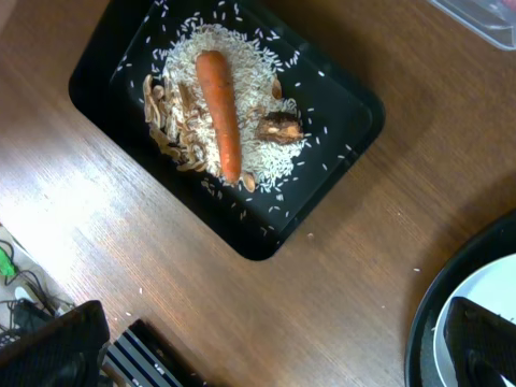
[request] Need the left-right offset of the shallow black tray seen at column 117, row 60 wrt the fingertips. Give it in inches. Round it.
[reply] left 7 inches
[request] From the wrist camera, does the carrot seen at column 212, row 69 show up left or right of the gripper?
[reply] left
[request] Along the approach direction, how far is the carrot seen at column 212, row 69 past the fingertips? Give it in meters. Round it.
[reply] 0.27 meters
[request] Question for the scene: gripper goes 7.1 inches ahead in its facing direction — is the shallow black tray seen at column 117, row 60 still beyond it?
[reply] yes
